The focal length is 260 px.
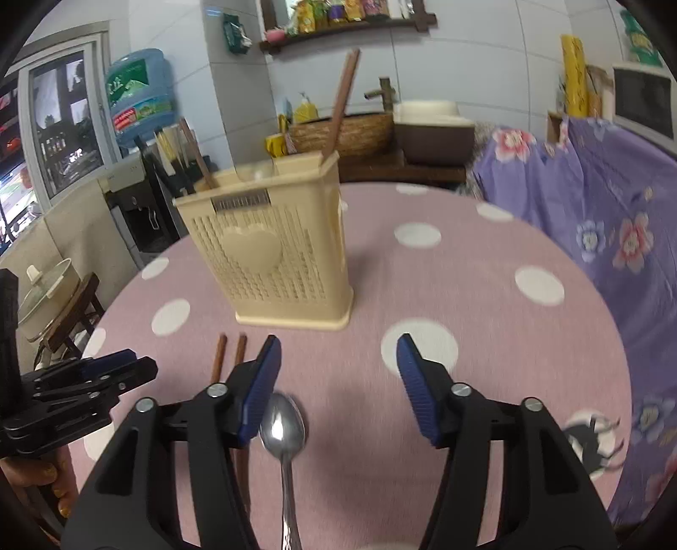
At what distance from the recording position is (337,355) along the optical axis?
230 mm

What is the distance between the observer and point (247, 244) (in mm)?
204

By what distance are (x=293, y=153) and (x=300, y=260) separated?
990mm

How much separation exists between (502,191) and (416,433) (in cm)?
64.3

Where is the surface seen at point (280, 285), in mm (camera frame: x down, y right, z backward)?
(11, -53, -232)

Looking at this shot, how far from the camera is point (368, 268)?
0.33 metres

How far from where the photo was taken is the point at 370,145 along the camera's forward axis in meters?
0.74

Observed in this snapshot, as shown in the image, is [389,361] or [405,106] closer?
[389,361]

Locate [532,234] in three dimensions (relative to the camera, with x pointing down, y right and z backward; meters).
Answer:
(-0.063, 0.313, -0.331)

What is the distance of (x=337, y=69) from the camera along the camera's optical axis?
0.88 meters

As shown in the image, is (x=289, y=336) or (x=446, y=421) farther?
(x=289, y=336)

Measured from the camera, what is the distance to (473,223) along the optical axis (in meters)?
0.38

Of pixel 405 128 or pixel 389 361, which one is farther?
pixel 405 128

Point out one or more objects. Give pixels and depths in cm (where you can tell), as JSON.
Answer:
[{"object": "metal spoon", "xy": [282, 427], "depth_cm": 16.3}, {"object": "purple floral cloth", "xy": [614, 203]}, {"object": "cream plastic utensil holder", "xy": [275, 250], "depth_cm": 20.3}, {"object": "wooden washstand", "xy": [381, 169], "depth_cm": 68.8}]

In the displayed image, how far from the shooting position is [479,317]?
0.23 metres

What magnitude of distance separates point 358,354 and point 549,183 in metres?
0.69

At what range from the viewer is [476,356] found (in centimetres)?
20.1

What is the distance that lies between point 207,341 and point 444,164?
2.244ft
